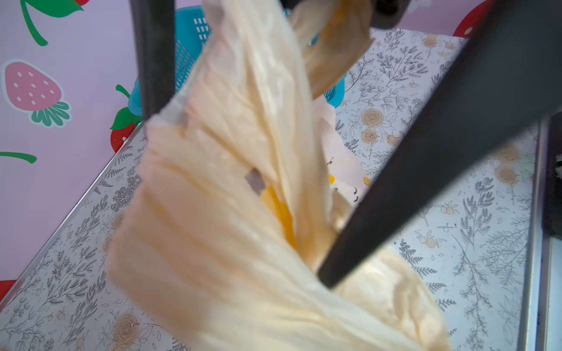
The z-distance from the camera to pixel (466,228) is 28.6 cm.
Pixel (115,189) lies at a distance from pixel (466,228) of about 62.1 cm.
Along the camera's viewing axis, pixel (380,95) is 38.9 cm out.
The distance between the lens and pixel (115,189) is 40.5 cm.
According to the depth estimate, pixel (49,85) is 33.7 cm from the camera.
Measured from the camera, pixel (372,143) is 35.4 cm away.
